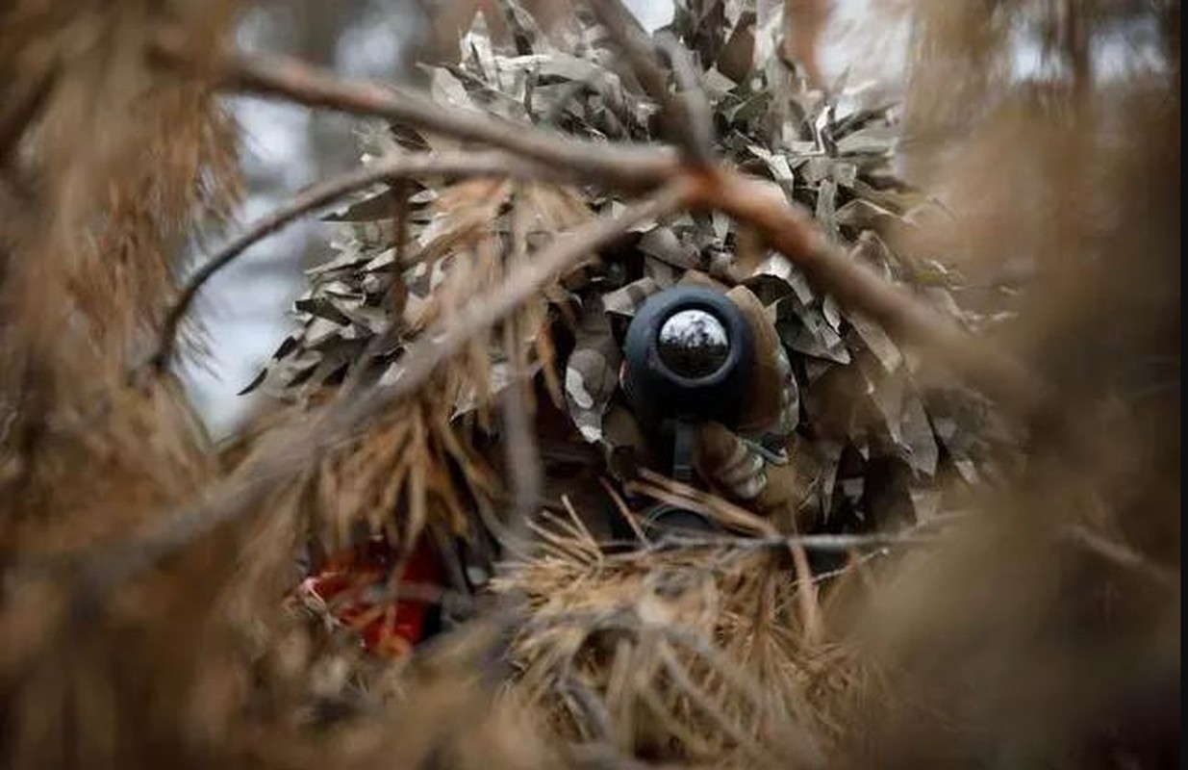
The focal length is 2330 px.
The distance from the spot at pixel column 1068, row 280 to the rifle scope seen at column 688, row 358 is 14.4 inches.
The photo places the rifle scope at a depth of 42.5 inches.
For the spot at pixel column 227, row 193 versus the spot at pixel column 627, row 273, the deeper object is the spot at pixel column 627, row 273.
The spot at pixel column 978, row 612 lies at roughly 29.1 inches from the camera.
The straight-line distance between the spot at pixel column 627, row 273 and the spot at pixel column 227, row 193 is 13.2 inches.
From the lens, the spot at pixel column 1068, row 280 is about 28.8 inches away.
